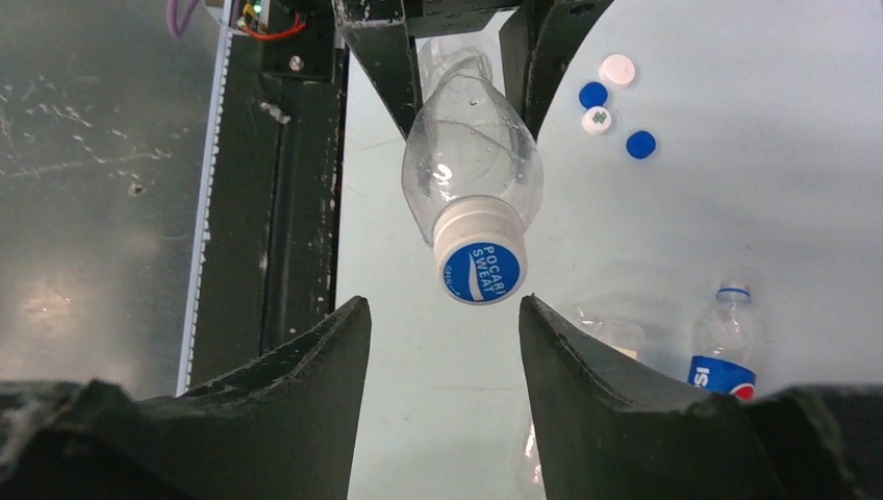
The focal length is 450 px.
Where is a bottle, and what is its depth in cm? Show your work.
Position in the image: (470, 164)
Edges: (404, 195), (534, 141)
Size in pixels = sqrt((534 - 404)**2 + (195 - 141)**2) = 141 px
Actual size ~ 5.5 cm
Depth = focal length * actual size / size in pixels = 450 * 5.5 / 141 = 17.6 cm
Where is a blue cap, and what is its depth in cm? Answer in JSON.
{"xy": [593, 94], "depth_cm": 50.8}
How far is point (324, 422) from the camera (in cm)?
9.5
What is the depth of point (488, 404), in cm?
43.5
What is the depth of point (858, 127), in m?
0.558
